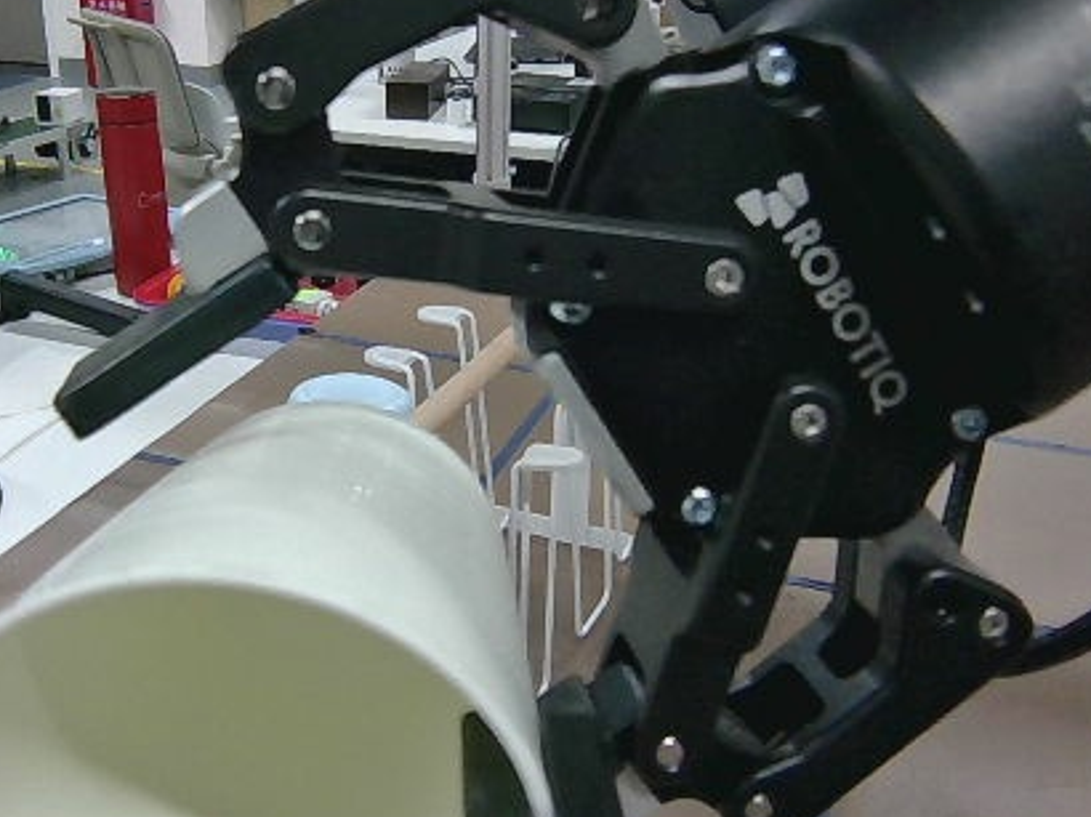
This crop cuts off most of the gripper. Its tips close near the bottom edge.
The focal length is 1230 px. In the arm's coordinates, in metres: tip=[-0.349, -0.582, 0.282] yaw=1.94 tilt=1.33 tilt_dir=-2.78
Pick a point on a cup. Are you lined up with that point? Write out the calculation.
Cup: at (219, 706)
Going straight down, the gripper lands at: (549, 788)
Offset right in the picture ≈ -0.049 m
Offset up in the picture ≈ 0.030 m
Picture right, in the arm's axes = (cos(yaw), sin(yaw)) = (cos(1.94), sin(1.94)) = (-0.361, 0.933)
Picture up, in the arm's axes = (-sin(yaw), cos(yaw)) = (-0.933, -0.361)
Move = offset right * picture right + offset up * picture up = -0.049 * (-0.361, 0.933) + 0.030 * (-0.933, -0.361) = (-0.010, -0.057) m
New position = tip + move = (-0.349, -0.582) + (-0.010, -0.057) = (-0.359, -0.639) m
Distance to move = sqrt((-0.010)^2 + (-0.057)^2) = 0.058 m
Lined up (within 0.02 m)? 0.058 >= 0.02, so no
